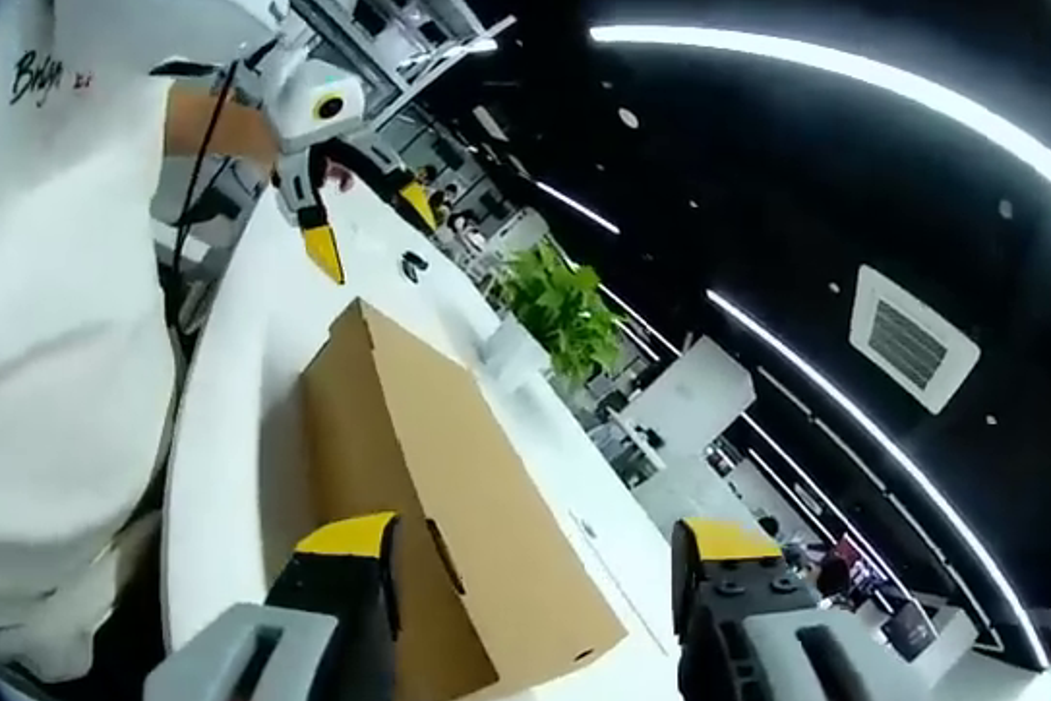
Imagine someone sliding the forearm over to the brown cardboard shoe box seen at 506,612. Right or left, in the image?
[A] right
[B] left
[A]
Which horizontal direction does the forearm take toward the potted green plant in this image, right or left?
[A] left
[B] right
[B]
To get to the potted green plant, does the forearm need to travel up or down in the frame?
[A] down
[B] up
[A]
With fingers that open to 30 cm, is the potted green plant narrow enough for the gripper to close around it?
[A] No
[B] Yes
[B]
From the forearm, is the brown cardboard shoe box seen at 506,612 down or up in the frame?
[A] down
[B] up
[A]
